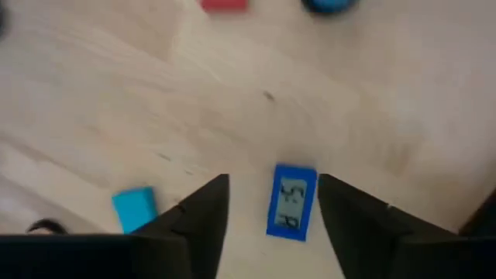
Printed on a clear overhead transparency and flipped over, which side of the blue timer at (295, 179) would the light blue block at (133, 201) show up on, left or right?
right
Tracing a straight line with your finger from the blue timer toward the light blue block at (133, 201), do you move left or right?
left
